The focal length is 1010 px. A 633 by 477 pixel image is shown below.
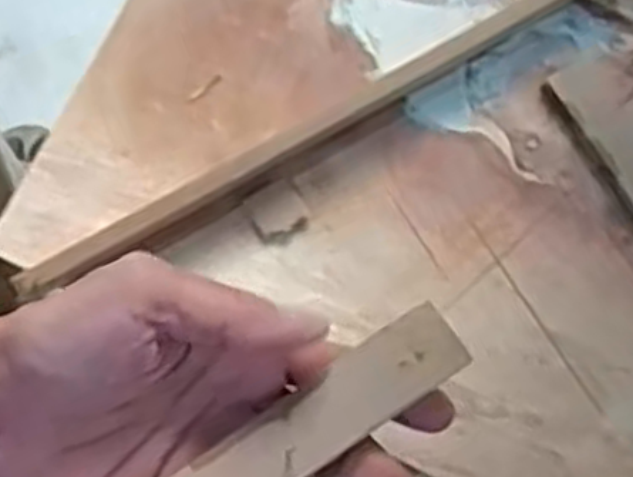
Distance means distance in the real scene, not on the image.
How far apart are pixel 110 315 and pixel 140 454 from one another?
0.178ft

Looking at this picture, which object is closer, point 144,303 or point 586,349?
point 144,303

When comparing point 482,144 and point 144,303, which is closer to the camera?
point 144,303

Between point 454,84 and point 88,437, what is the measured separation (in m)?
0.271

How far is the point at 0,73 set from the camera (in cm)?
91.7

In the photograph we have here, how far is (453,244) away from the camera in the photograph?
0.477 m

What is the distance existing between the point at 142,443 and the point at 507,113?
26.5 cm

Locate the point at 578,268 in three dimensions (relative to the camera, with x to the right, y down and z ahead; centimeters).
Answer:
(12.0, 1.4, 48.1)

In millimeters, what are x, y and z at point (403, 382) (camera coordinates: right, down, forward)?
(27, 45, 319)

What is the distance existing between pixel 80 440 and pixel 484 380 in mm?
215

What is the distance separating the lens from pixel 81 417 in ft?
0.989

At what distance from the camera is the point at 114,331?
0.286m

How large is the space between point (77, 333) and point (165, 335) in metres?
0.027

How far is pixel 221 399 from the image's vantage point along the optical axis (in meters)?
0.318

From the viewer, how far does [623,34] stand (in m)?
0.514

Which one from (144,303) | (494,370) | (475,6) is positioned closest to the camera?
(144,303)

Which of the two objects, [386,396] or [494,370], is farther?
[494,370]

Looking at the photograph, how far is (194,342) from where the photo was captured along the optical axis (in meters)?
0.301

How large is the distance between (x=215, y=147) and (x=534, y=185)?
0.497 ft

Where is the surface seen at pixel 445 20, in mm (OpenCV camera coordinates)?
(63, -106, 505)

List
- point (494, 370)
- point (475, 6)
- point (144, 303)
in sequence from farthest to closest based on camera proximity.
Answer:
point (475, 6)
point (494, 370)
point (144, 303)

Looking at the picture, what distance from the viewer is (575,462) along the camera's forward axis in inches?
17.99

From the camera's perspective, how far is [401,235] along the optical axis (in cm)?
47.5
